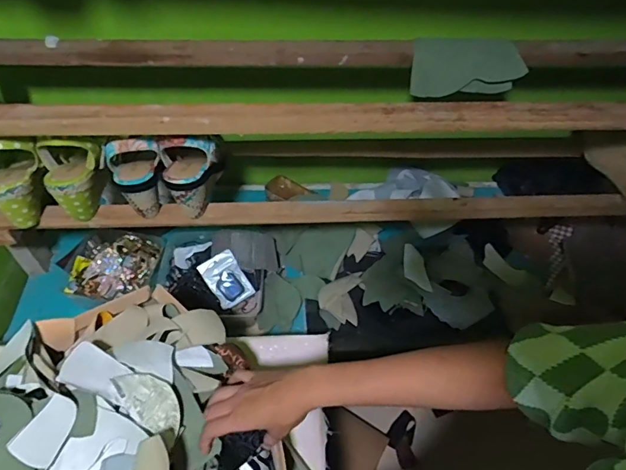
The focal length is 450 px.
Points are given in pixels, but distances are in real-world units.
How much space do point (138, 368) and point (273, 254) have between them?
439 mm

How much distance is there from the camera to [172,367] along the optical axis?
56.3 centimetres

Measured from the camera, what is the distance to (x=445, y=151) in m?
0.885

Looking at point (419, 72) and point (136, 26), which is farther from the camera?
point (136, 26)

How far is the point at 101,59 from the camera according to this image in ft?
2.201

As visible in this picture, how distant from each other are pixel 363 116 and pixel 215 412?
41.2 cm

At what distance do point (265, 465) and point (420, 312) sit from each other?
468 millimetres

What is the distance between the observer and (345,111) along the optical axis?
0.607 meters

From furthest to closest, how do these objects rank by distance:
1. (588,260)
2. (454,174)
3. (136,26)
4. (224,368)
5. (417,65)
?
(454,174), (588,260), (136,26), (417,65), (224,368)

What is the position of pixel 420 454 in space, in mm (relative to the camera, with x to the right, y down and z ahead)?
(314, 638, 1342)

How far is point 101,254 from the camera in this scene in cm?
89.2

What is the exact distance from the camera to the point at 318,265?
968 millimetres

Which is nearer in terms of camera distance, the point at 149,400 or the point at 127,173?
the point at 149,400

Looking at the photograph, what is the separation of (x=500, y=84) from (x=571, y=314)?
513 millimetres

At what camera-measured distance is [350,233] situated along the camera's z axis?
0.986 m

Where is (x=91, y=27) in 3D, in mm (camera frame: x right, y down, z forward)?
(-420, -394, 834)

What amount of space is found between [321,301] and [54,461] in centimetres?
51.3

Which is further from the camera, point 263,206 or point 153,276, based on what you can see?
point 153,276

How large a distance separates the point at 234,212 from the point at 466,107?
38.8 centimetres

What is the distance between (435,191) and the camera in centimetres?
100.8

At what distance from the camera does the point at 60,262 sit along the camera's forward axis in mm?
951

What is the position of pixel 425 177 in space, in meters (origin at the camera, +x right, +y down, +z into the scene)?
(0.268, -0.138, 1.080)

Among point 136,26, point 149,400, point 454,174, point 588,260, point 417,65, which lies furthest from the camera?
point 454,174
